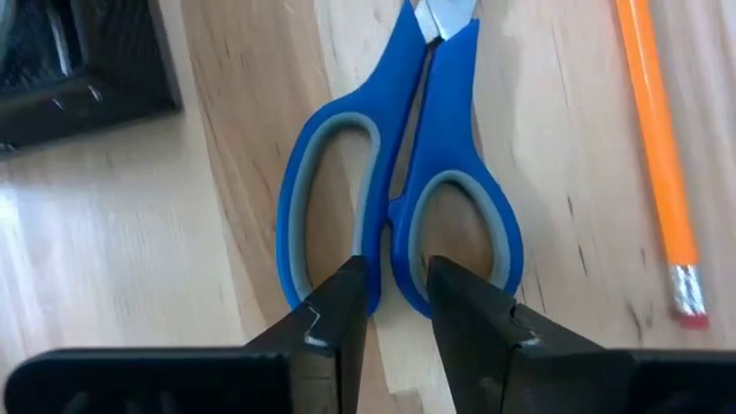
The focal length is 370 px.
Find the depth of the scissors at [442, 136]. ~11.0 centimetres
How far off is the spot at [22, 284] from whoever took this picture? ~12.5 centimetres
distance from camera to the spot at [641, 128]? ~11.2 centimetres
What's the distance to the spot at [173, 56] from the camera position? ~12.1 centimetres
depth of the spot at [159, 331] ~12.3 centimetres
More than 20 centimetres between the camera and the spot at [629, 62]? no
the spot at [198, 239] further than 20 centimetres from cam no
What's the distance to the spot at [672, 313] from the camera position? ~11.4 centimetres
